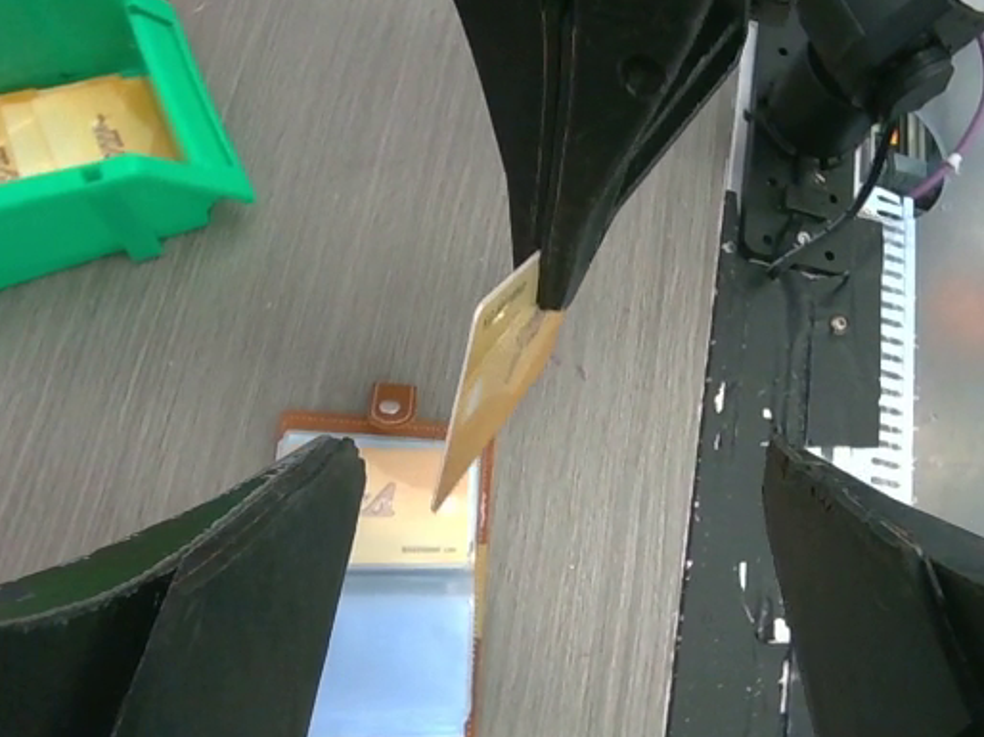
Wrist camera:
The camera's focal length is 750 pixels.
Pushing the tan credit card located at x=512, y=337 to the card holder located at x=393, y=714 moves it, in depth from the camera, farther
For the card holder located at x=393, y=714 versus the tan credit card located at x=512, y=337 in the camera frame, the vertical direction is down.
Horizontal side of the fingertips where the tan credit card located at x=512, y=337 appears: left
